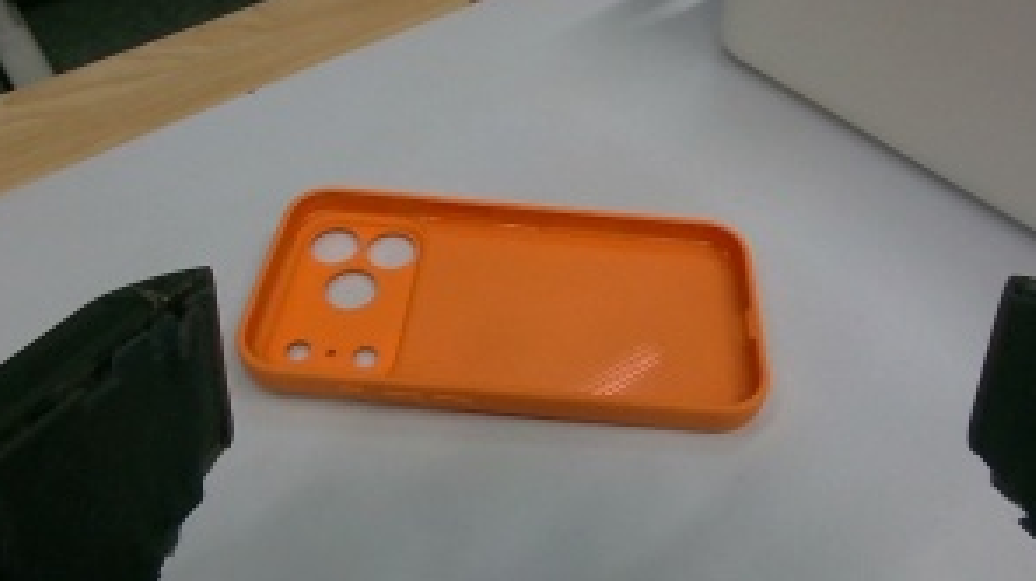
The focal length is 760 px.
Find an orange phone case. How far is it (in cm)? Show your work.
Position in the image: (439, 302)
Edges: (257, 286), (759, 331)
Span in pixels = sqrt((759 - 257)^2 + (331 - 286)^2) = 504 px
Real span ≈ 15.4 cm
Distance from the camera = focal length * real span / span in pixels = 760 * 15.4 / 504 = 23.2 cm
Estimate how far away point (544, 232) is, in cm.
25.6
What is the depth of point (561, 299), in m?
0.240
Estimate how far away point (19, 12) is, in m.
1.459
